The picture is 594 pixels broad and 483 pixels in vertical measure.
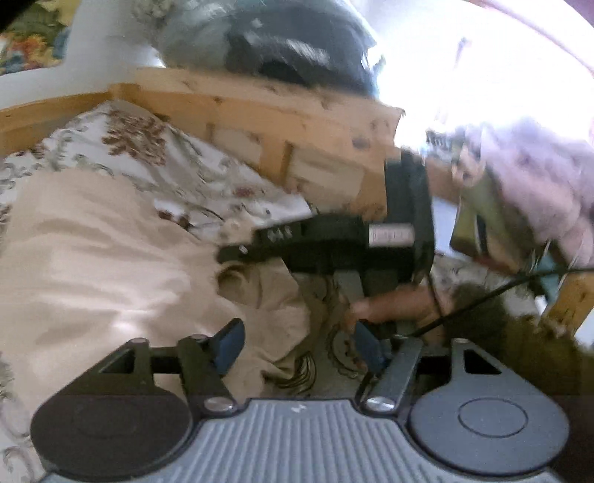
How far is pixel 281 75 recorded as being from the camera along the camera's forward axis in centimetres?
40.3

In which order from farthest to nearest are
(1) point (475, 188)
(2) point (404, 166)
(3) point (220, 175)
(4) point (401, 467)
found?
(3) point (220, 175), (1) point (475, 188), (2) point (404, 166), (4) point (401, 467)

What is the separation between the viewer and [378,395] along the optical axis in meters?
0.063

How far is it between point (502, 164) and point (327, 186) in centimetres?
31.2

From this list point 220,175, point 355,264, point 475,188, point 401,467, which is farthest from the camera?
point 220,175

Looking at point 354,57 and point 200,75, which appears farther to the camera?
point 200,75

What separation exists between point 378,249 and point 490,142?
30.9 centimetres

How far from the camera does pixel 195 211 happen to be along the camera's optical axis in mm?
371

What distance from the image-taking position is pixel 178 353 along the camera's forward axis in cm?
8.5

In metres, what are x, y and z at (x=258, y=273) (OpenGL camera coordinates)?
(-0.036, -0.014, -0.239)

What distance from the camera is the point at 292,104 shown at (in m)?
0.455

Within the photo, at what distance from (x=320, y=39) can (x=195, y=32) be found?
0.247 metres

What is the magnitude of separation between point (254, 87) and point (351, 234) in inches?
17.32

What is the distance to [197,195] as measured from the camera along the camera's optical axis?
0.438 metres

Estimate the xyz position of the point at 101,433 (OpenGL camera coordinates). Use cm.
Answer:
(-4.3, -3.8, -3.9)

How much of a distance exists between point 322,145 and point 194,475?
472 millimetres

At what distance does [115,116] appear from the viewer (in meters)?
0.436

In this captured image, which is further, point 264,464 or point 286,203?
point 286,203

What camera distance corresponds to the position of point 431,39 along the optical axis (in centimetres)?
91.0

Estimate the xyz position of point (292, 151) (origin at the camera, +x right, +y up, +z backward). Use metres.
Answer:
(-0.014, 0.201, -0.491)

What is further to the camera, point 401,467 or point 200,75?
point 200,75

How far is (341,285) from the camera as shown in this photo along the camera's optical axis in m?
0.212

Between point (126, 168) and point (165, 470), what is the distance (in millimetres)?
510
